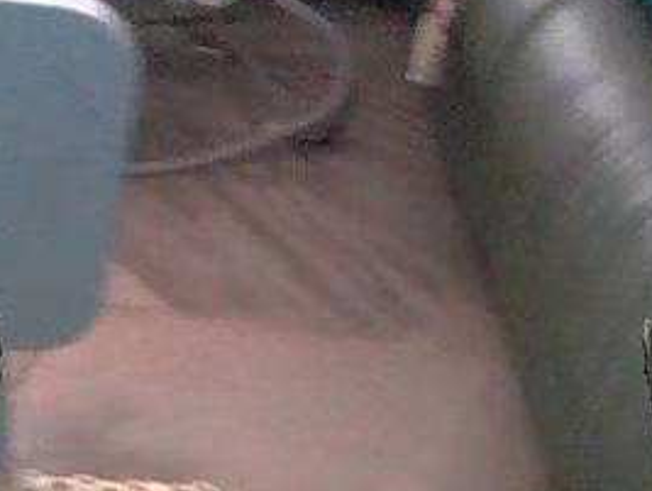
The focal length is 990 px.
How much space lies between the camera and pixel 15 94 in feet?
1.510

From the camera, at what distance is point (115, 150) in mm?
479

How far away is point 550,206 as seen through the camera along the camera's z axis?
921 mm

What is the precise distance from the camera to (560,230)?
89.9 centimetres

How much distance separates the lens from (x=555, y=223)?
2.991 feet

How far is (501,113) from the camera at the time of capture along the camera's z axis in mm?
1061

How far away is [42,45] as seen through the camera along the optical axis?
453mm

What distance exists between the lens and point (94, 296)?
51.6 centimetres
